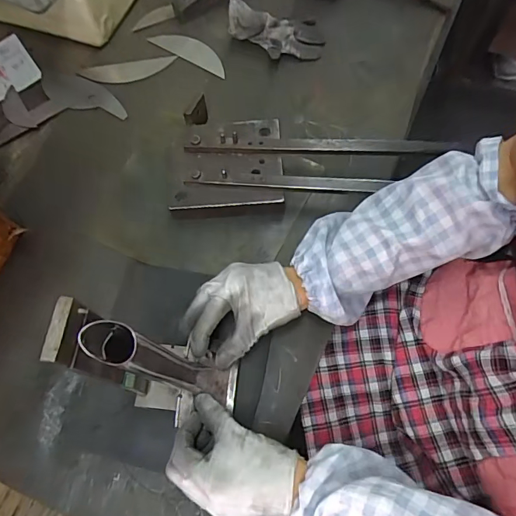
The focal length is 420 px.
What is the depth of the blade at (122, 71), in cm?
63.7
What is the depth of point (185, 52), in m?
0.637
